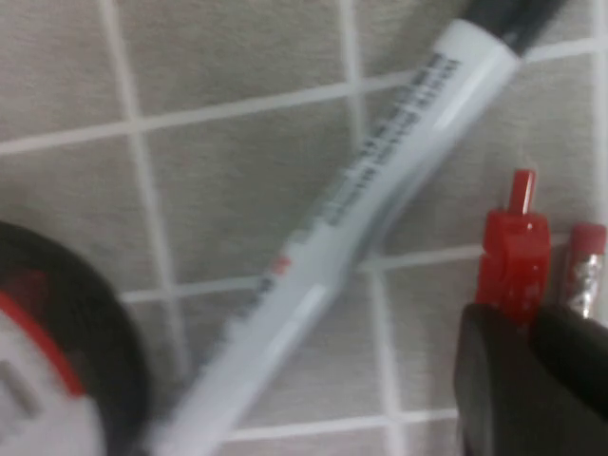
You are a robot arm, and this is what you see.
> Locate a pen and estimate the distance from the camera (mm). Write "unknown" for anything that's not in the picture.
(370, 180), 116 millimeters
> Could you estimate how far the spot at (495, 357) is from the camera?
Approximately 95 millimeters
